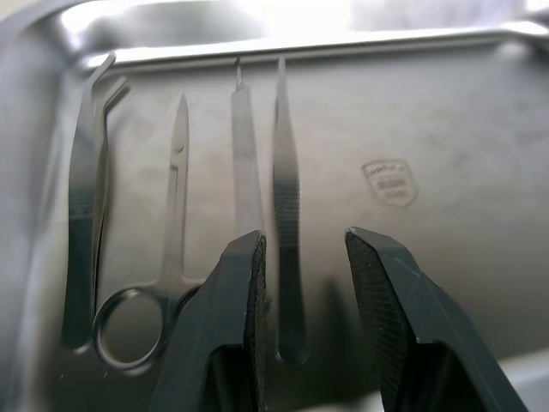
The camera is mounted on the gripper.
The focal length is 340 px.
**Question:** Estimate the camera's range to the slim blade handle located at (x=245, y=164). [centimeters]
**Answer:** approximately 12.9 cm

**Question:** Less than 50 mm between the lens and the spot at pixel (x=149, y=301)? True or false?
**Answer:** false

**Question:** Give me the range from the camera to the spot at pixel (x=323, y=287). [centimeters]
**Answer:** approximately 10.5 cm

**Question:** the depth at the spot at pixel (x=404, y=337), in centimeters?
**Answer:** approximately 6.2 cm

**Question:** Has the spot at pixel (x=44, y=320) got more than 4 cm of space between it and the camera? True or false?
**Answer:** true

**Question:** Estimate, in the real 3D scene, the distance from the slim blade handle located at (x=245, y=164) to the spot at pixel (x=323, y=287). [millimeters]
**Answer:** approximately 55 mm

